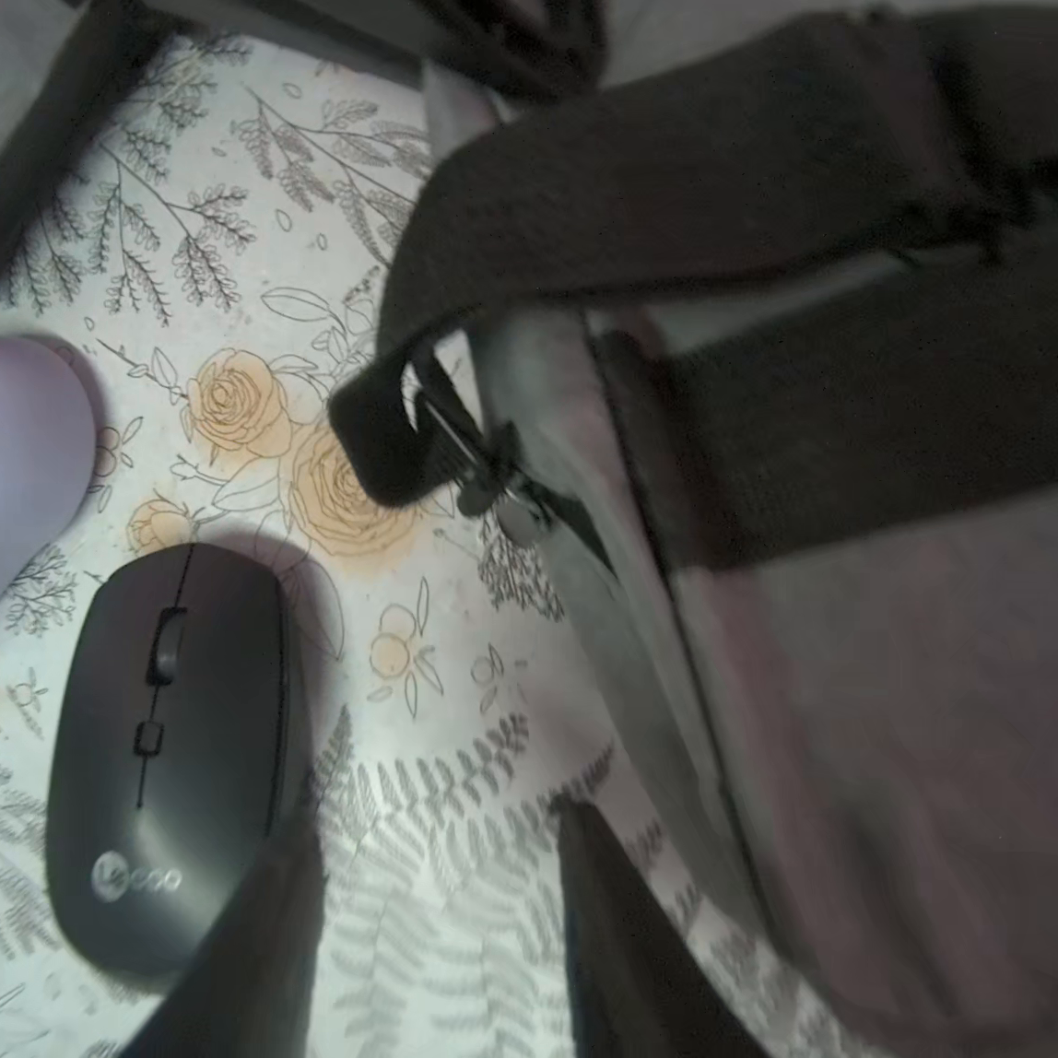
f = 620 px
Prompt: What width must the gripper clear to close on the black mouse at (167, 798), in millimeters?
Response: 56 mm or so.

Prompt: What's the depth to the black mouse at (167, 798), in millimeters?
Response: Roughly 135 mm from the viewpoint.

